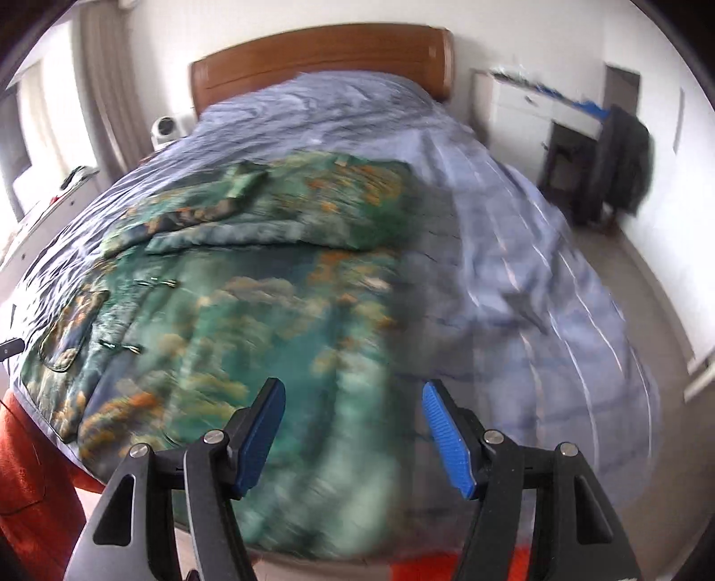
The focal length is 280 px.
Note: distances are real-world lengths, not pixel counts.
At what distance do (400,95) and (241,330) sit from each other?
147.8cm

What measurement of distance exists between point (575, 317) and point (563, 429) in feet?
0.445

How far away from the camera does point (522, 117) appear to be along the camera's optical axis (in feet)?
3.511

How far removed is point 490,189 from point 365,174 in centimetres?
22.1

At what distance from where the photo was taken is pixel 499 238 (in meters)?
0.314

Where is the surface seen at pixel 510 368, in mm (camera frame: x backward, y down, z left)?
(-198, 50, -131)

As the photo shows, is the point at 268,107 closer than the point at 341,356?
No

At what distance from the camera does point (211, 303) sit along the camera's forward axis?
9.38 inches

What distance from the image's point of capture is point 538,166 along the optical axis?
1.271 meters

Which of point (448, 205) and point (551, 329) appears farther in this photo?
point (448, 205)

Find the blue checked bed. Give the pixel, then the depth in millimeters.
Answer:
[536, 277], 256 millimeters

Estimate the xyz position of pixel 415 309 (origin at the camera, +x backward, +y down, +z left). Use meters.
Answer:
(-0.247, 0.001, -0.058)

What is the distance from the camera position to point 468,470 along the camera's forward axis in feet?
0.200

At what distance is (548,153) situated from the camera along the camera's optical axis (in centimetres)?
123.3

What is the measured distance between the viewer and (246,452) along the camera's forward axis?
0.066 meters

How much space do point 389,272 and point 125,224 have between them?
484mm

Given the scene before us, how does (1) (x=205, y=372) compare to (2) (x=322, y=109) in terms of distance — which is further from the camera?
(2) (x=322, y=109)

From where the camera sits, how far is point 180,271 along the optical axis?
285 mm
